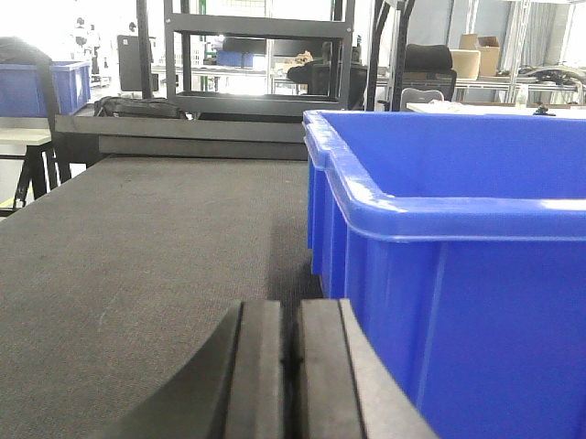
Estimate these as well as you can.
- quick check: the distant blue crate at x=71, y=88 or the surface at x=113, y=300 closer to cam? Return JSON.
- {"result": "surface at x=113, y=300"}
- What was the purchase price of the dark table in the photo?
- The purchase price of the table cannot be determined from the photo.
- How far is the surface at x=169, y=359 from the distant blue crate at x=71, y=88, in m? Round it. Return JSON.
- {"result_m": 1.30}
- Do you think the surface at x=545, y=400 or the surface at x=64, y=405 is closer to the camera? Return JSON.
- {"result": "surface at x=545, y=400"}
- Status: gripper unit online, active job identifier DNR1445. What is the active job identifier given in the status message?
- The active job identifier is DNR1445.
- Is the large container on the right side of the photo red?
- No, the large container on the right is blue.
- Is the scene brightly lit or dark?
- The scene is brightly lit.
